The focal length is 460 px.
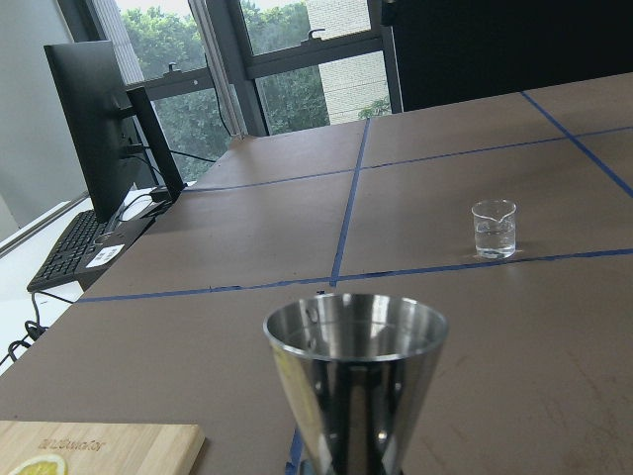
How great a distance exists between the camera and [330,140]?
1178 mm

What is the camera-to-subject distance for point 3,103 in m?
2.053

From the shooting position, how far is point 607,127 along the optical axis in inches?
33.51

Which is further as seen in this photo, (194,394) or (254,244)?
(254,244)

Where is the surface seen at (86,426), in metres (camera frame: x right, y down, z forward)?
(-0.215, 0.174, 0.428)

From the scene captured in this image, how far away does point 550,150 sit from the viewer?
0.811 metres

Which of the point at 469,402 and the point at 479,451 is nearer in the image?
the point at 479,451

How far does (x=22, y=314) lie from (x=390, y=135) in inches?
34.70

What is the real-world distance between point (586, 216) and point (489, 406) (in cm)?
34.9

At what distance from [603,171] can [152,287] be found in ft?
2.298

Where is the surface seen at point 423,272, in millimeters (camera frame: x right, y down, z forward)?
(131, 40, 565)

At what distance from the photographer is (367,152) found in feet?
3.338

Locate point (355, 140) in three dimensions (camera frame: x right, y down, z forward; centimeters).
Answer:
(9.5, -24.7, 113.2)

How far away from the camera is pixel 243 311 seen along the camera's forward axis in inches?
22.60

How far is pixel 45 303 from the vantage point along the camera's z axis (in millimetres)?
934

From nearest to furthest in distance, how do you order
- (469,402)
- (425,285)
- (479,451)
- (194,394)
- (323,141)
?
(479,451) → (469,402) → (194,394) → (425,285) → (323,141)

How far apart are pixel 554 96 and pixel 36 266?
131.7 centimetres

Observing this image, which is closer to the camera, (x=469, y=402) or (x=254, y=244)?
(x=469, y=402)

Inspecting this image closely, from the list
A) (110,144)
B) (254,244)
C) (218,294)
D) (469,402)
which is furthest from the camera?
(110,144)

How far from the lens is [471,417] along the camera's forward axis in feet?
1.213

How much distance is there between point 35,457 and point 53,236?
103.1 cm

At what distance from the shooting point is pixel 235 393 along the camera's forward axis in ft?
1.480

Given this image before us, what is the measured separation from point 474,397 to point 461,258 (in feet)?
0.728
